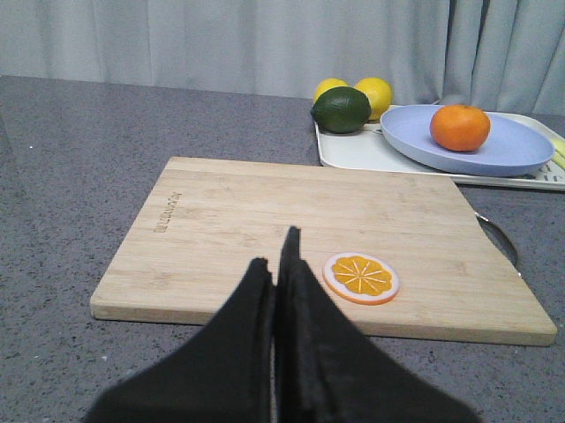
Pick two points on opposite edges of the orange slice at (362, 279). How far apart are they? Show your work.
Physical size ~ 5.8 cm
Opposite edges: (324, 266), (397, 291)
Size in the image = sqrt((397 - 324)**2 + (291 - 266)**2) = 77 px
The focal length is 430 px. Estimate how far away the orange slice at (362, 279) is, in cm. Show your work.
Depth = focal length * physical size / size in the image = 430 * 5.8 / 77 = 32.4 cm
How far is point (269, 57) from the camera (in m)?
0.77
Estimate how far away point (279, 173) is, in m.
0.48
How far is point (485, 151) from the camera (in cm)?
61.7
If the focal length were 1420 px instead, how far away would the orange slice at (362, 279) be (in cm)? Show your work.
Depth = focal length * physical size / size in the image = 1420 * 5.8 / 77 = 107.0 cm
